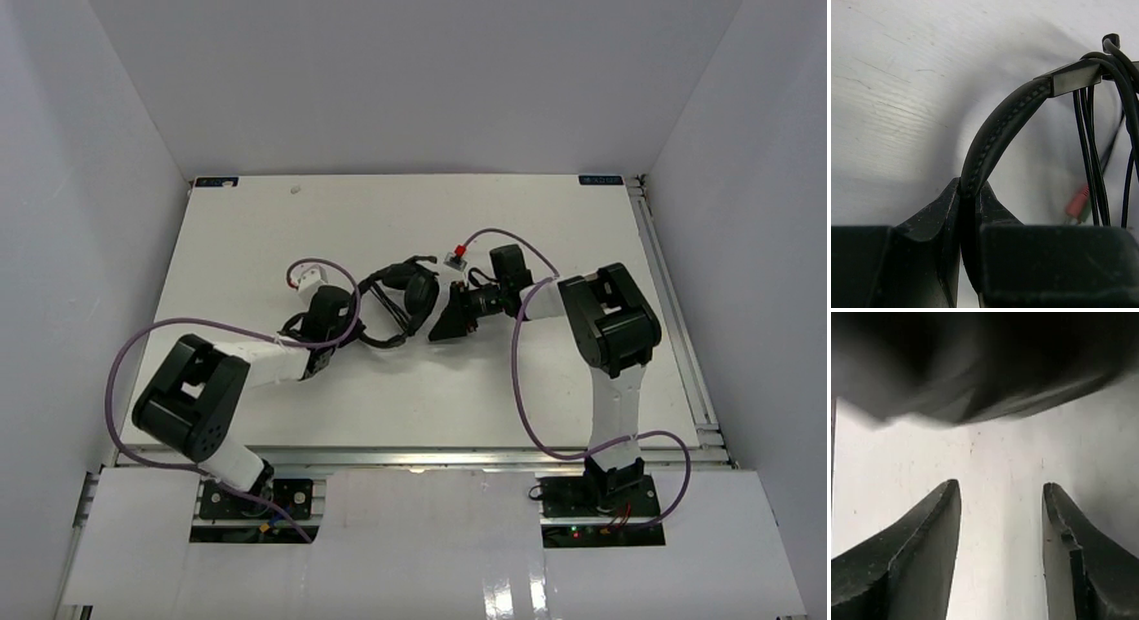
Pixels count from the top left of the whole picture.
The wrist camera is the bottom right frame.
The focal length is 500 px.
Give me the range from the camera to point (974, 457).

Maybe 22.0 centimeters.

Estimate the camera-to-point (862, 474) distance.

31.4 centimeters.

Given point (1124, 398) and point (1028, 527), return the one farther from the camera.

That's point (1028, 527).

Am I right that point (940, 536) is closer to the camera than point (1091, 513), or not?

yes

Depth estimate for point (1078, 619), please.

I'd say 7.2 centimeters.

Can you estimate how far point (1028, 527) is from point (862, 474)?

About 15.8 centimeters, straight-line.

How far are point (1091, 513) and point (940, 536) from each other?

Best guess: 6.3 centimeters.

